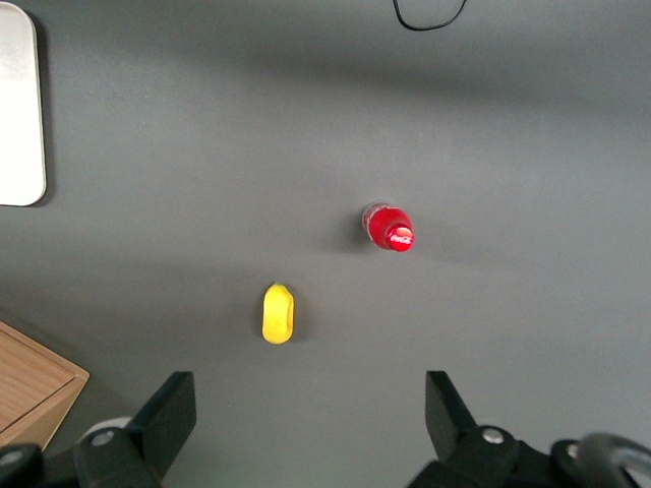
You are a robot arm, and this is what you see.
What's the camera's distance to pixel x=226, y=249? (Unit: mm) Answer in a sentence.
In this image, the depth of pixel x=226, y=249 is roughly 596 mm.
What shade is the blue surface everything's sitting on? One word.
Gray
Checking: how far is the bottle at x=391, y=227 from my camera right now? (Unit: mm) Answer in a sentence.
From the lens, the bottle at x=391, y=227 is about 471 mm away.
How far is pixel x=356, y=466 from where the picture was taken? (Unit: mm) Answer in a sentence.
In camera coordinates, pixel x=356, y=466 has a depth of 689 mm.
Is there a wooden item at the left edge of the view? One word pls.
Yes
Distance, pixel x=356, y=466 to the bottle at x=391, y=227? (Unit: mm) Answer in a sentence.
The actual distance between pixel x=356, y=466 and the bottle at x=391, y=227 is close to 456 mm.
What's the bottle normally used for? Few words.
Holding a drink
